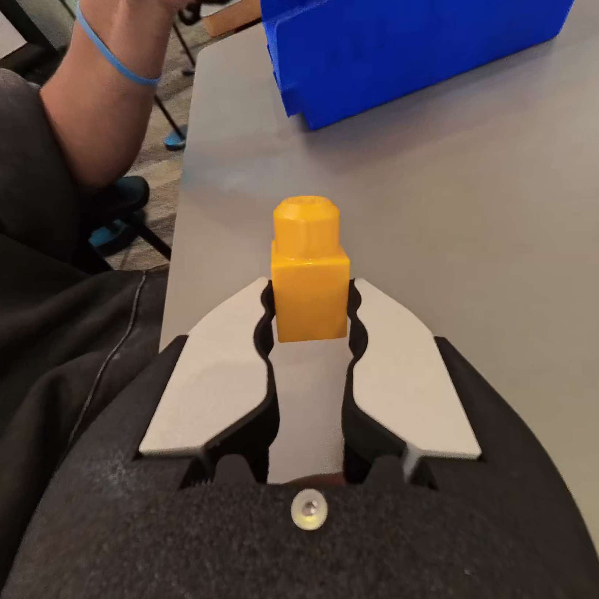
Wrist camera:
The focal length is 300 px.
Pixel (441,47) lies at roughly 0.284 m from the camera.
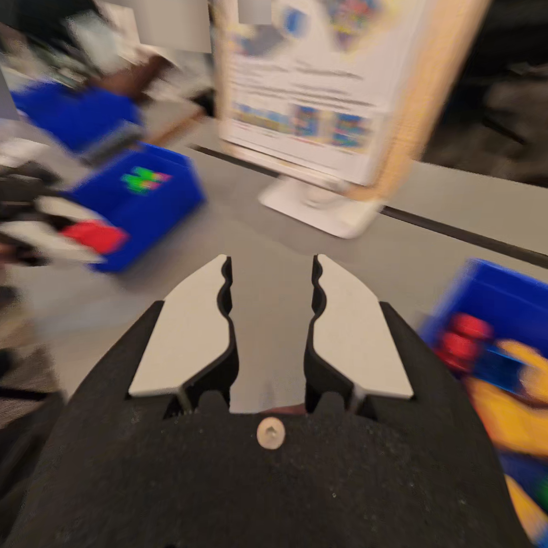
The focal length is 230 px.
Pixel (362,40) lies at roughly 0.249 m from the camera.
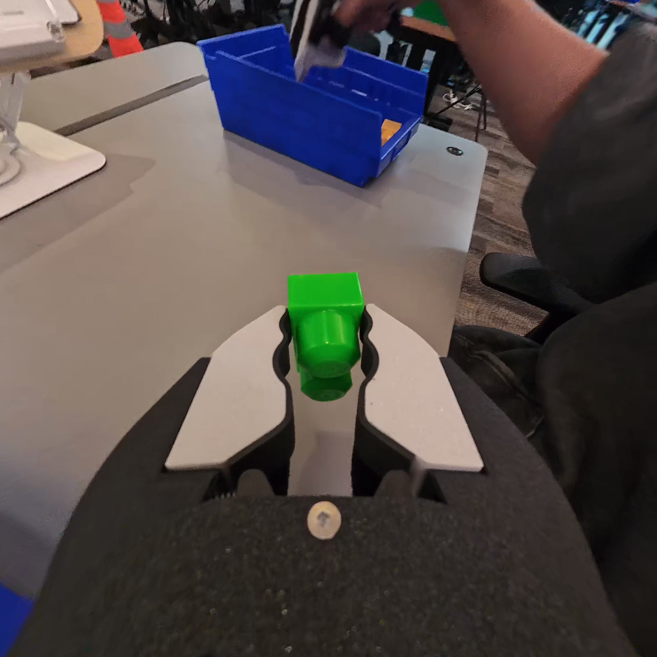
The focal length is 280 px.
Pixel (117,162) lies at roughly 0.374 m from the camera.
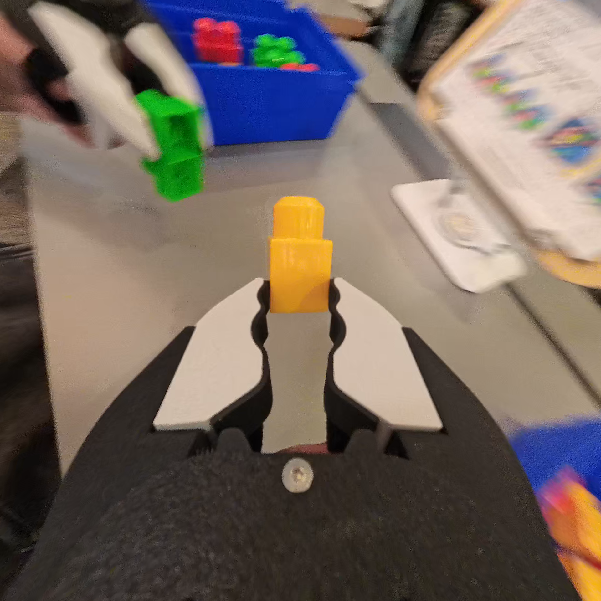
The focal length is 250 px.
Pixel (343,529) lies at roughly 0.043 m from the camera.
